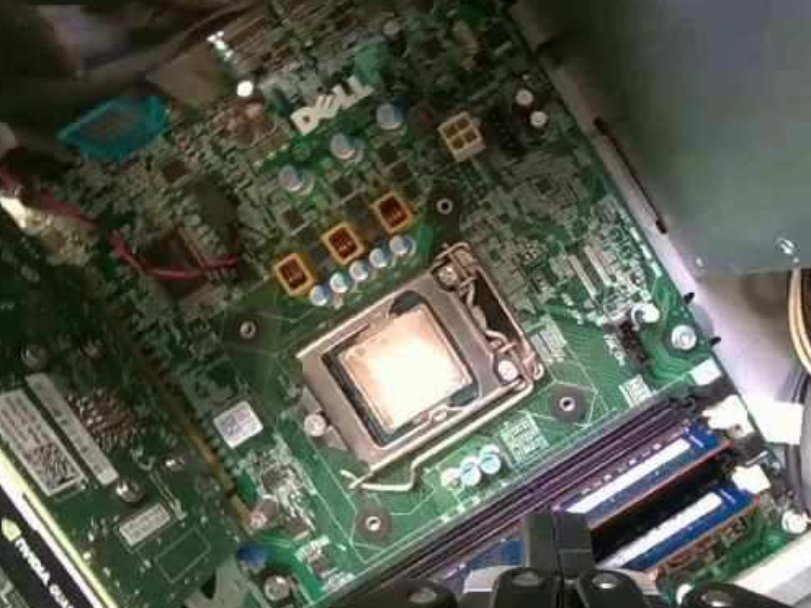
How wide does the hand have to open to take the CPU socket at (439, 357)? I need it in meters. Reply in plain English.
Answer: Measured across, the CPU socket at (439, 357) comes to 0.068 m.
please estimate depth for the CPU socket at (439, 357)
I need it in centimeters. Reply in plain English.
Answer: The z-distance from the camera to the CPU socket at (439, 357) is 20.4 cm.
